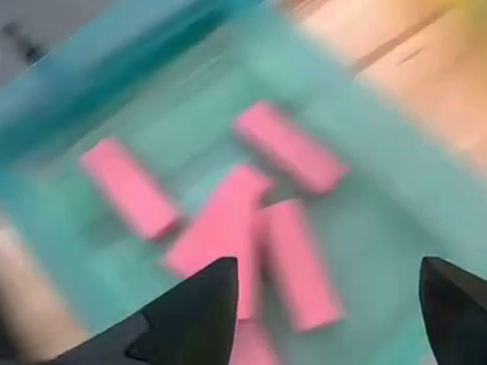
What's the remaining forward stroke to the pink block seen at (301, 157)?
The pink block seen at (301, 157) is 17.2 centimeters ahead.
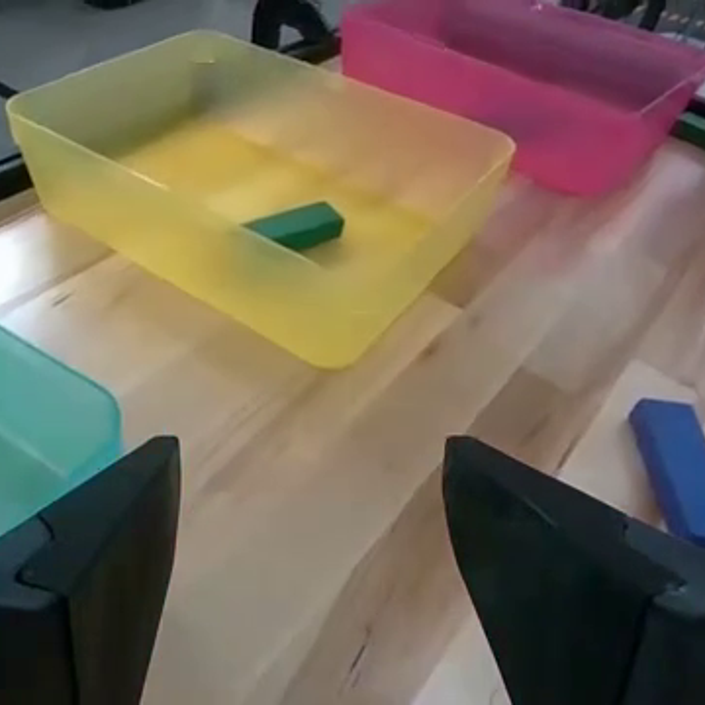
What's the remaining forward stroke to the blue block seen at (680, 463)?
The blue block seen at (680, 463) is 14.9 centimeters ahead.
